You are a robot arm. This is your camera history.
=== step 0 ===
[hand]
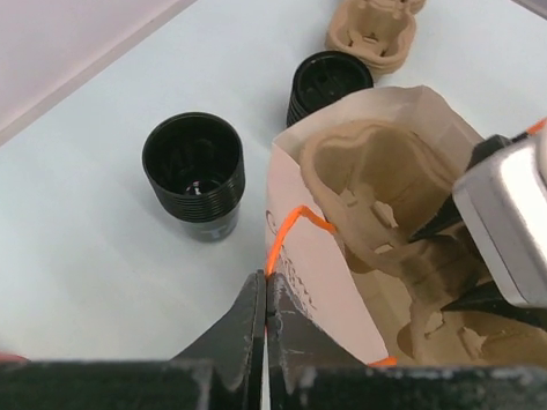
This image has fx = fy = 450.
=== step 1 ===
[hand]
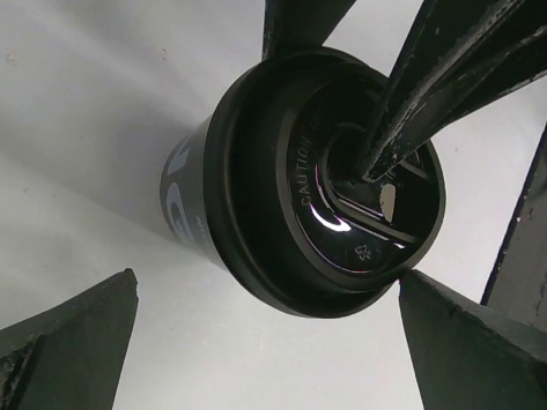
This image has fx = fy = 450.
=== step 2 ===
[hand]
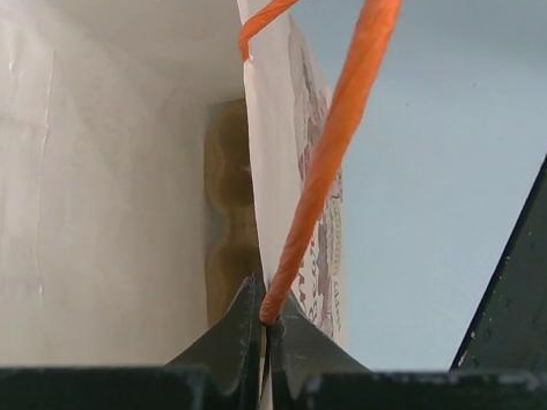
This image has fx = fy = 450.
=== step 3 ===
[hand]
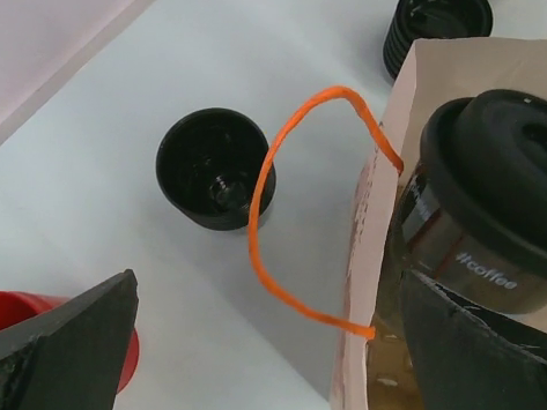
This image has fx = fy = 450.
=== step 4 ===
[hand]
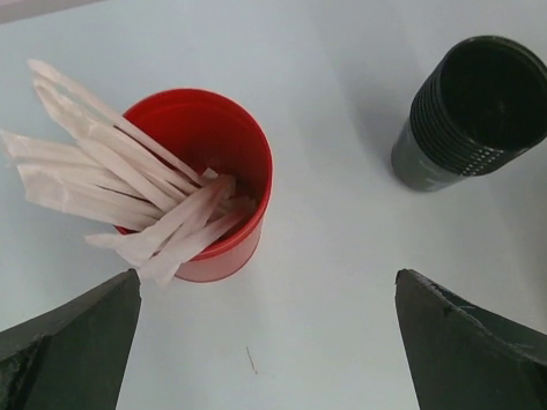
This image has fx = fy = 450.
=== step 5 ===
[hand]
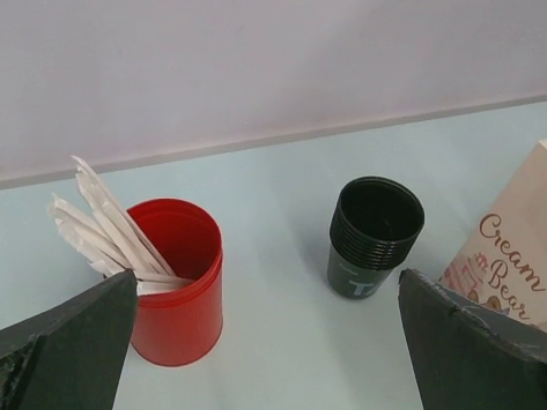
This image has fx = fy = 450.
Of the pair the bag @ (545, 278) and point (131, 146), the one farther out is point (131, 146).
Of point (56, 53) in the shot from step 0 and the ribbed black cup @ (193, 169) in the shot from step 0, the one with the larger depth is point (56, 53) in the shot from step 0.
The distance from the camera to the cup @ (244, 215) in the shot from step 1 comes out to 13 centimeters.
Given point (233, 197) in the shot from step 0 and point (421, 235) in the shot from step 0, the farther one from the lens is point (233, 197) in the shot from step 0.
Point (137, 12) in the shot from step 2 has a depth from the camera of 26 centimeters.
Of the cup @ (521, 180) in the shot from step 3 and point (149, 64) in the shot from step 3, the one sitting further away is point (149, 64) in the shot from step 3.
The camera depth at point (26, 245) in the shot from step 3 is 50 centimeters.
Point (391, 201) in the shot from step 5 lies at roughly 49 centimeters from the camera.
